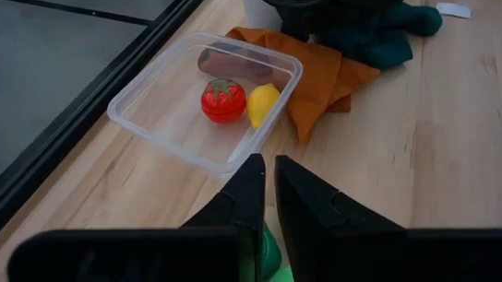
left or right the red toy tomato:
left
